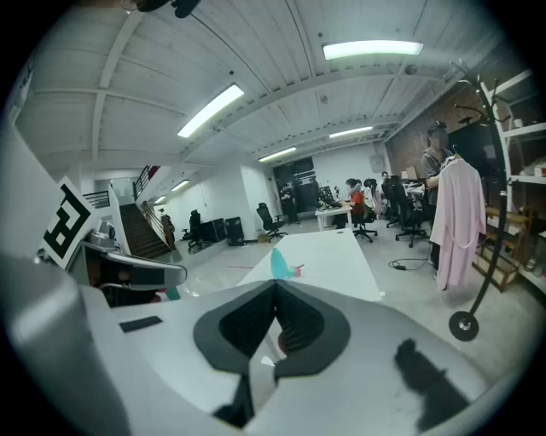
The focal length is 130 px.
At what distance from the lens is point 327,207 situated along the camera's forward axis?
2463mm

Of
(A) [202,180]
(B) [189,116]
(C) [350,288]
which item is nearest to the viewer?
(C) [350,288]

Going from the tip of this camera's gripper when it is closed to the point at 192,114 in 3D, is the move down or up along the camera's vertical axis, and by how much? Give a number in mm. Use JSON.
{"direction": "up", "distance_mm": 2083}

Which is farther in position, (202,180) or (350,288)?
(202,180)

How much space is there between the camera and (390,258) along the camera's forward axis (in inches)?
65.68

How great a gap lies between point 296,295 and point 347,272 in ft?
1.874

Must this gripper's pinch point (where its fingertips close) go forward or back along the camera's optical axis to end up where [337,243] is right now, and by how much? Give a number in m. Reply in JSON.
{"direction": "forward", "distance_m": 0.762}

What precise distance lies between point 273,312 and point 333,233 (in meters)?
1.105

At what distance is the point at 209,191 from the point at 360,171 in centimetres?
632.8

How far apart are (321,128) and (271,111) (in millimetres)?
2028

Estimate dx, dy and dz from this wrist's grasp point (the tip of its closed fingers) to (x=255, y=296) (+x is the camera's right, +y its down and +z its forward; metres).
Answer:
(-0.006, -0.002, -0.030)

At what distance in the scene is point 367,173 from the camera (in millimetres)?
4638

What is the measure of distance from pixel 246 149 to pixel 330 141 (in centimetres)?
320.3

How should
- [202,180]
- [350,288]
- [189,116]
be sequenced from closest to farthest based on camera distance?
[350,288], [189,116], [202,180]

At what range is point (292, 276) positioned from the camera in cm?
59.0

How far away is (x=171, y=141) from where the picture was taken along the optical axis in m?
2.389

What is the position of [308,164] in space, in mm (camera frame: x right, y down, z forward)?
(1443, -2397, 5353)

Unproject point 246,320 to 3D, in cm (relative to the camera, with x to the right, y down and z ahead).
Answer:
(-1.8, 6.5, 6.8)

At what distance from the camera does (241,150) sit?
423.6 cm

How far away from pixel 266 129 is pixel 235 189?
220.9 centimetres

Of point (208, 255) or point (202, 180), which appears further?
point (202, 180)

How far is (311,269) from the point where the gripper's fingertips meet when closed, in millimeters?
588

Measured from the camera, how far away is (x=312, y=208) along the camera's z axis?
18.206ft

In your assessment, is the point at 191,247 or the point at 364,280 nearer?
the point at 364,280

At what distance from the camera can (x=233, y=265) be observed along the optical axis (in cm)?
282.7

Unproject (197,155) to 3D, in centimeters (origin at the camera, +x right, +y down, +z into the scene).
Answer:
(-254.1, -206.4, 354.9)

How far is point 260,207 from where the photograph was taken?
429.6 cm
